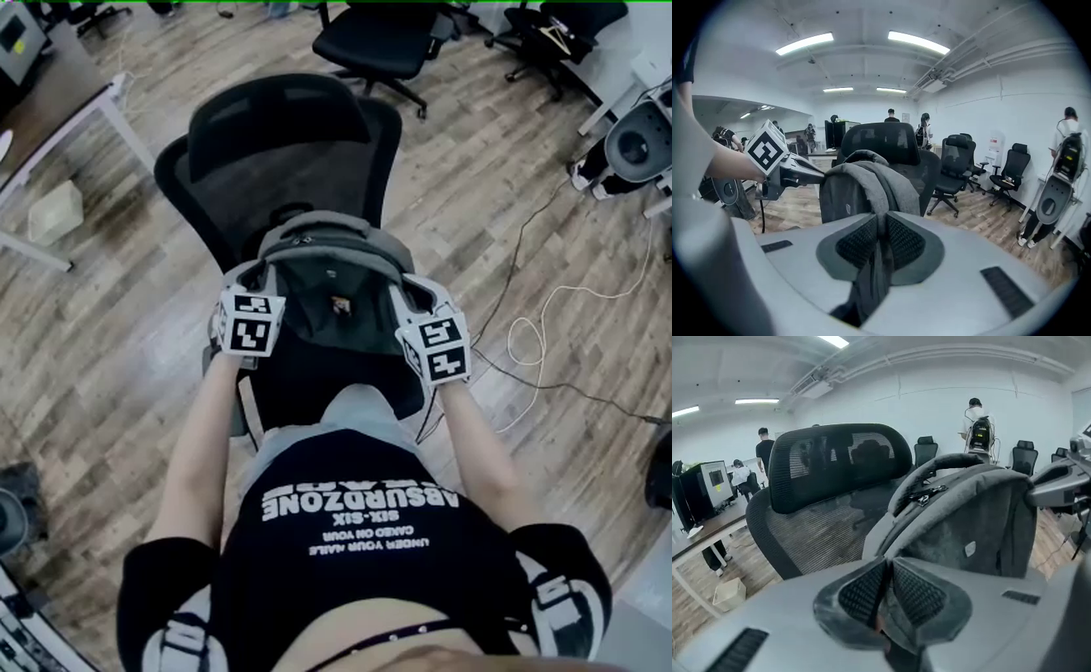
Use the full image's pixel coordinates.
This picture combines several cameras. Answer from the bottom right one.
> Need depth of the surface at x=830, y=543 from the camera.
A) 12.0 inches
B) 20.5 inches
A)
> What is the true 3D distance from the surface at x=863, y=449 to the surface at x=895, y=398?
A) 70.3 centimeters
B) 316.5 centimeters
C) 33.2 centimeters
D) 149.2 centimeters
B)
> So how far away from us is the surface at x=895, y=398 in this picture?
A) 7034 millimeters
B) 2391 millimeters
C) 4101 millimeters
B)
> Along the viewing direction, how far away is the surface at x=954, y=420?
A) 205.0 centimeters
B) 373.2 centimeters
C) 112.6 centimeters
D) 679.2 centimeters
A)
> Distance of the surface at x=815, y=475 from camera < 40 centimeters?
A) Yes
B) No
A)
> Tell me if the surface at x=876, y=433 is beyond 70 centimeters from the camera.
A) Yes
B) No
B)
